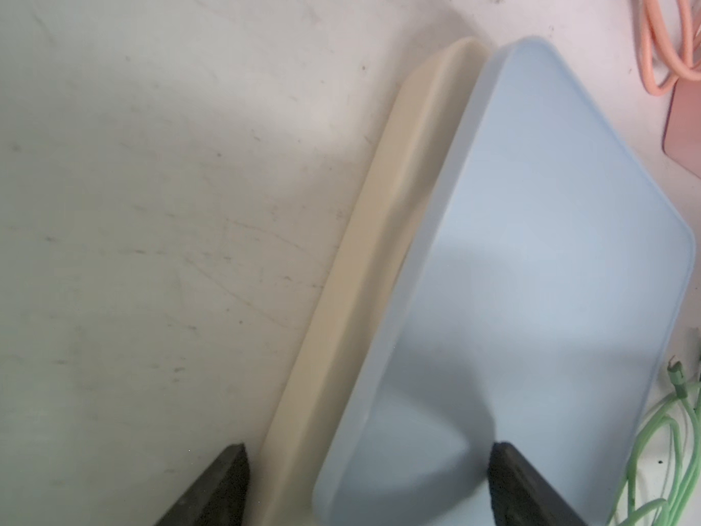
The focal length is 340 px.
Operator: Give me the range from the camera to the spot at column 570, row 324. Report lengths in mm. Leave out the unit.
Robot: 101
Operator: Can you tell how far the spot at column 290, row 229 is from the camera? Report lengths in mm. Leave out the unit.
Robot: 94
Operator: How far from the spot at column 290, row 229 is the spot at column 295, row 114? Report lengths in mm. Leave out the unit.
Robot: 28
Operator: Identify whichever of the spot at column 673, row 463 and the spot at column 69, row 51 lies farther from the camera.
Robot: spot at column 673, row 463
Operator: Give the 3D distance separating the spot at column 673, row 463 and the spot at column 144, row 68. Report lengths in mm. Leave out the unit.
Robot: 356
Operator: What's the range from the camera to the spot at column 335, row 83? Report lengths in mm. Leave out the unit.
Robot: 93
